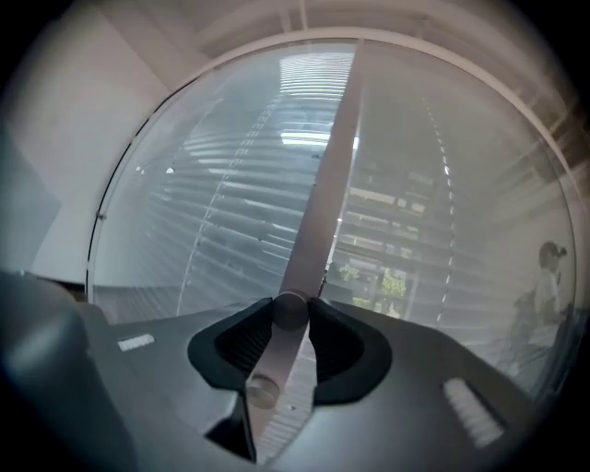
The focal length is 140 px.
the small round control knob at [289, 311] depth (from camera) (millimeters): 97
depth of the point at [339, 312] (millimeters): 75
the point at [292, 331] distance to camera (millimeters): 95
